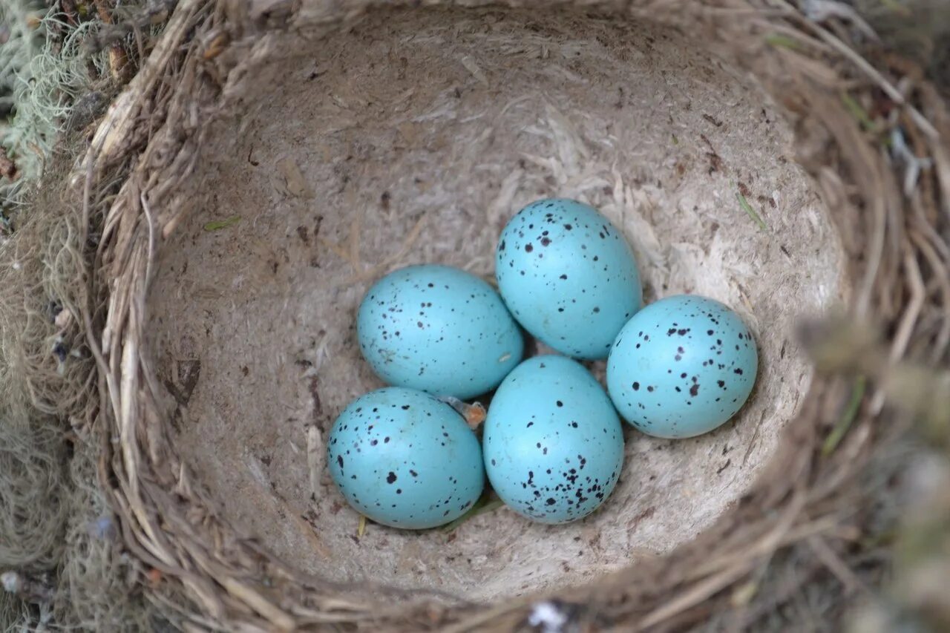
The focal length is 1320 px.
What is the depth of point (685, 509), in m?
0.204
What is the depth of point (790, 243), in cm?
20.0
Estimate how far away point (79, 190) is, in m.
0.195
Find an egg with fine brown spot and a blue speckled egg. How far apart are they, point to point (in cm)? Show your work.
Egg with fine brown spot: at (553, 441), depth: about 19.8 cm
Blue speckled egg: at (438, 332), depth: about 20.9 cm
Gap across the image: about 2.4 cm
Depth gap = 20.9 - 19.8 = 1.1 cm
Straight-line distance = sqrt(gap across the image^2 + depth gap^2) = sqrt(2.4^2 + 1.1^2) = 2.6 cm
